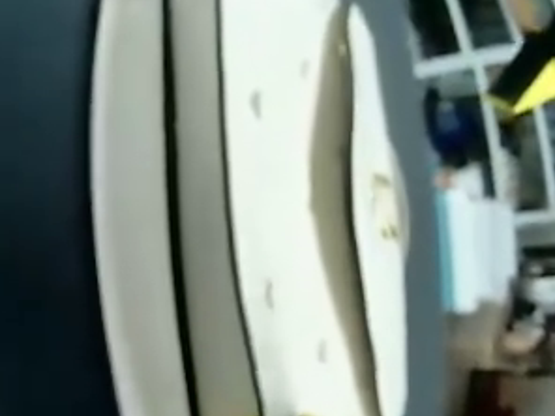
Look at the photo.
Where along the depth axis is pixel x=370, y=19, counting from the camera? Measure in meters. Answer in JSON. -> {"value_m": 0.374}
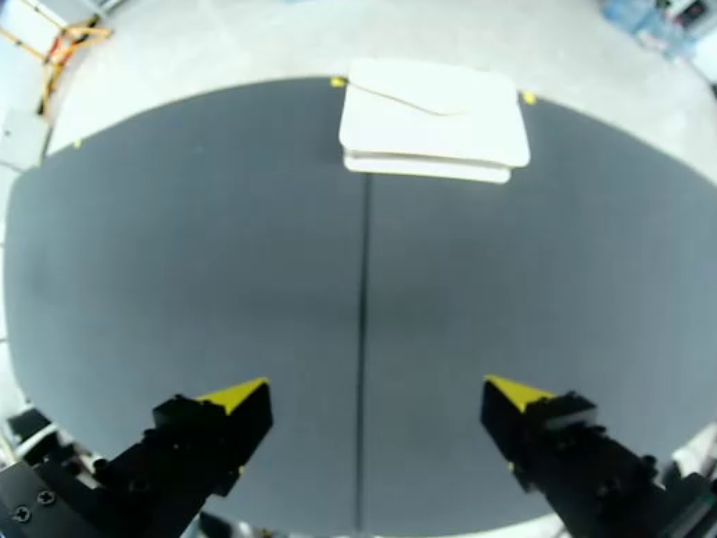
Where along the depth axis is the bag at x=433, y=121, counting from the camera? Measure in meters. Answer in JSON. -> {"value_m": 0.264}
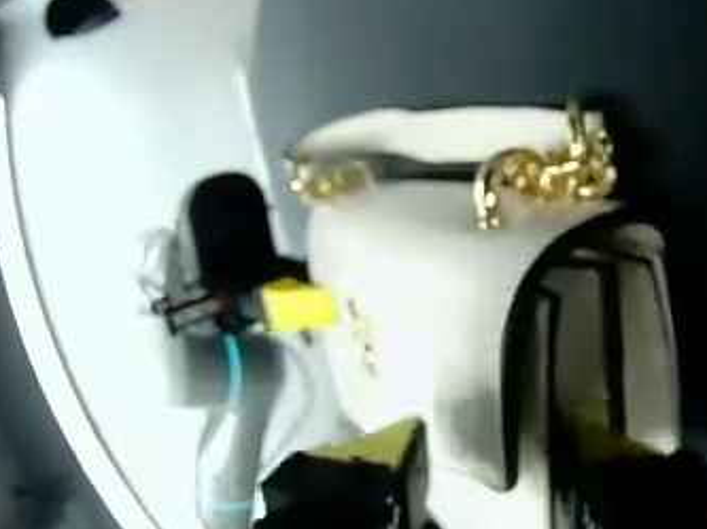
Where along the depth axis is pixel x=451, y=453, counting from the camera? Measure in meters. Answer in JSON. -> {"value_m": 0.107}
